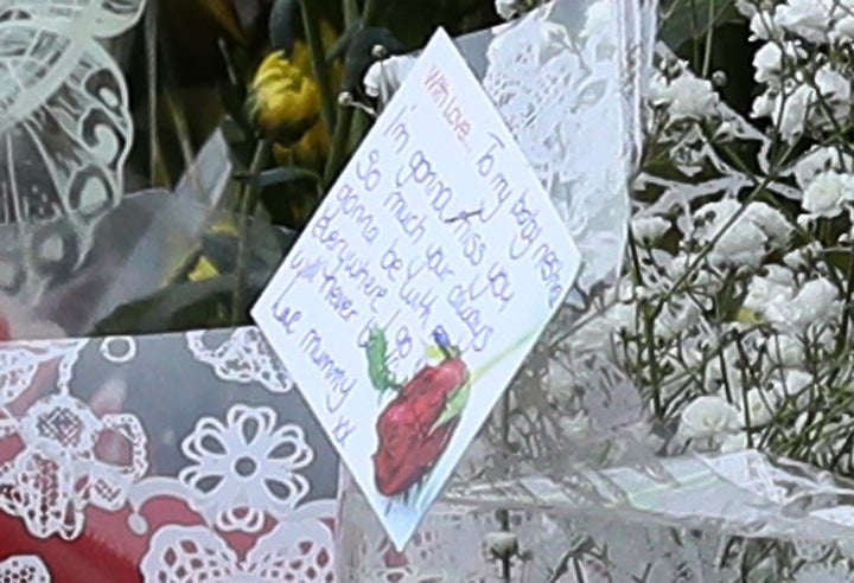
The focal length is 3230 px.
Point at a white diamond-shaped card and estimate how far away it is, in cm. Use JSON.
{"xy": [420, 287], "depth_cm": 73.4}
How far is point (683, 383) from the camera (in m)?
0.750
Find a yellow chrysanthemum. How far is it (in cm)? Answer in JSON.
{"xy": [293, 103], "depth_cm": 89.7}
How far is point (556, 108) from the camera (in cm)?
75.4
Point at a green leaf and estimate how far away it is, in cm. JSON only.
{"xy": [178, 307], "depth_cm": 89.4}
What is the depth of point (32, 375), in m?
0.878
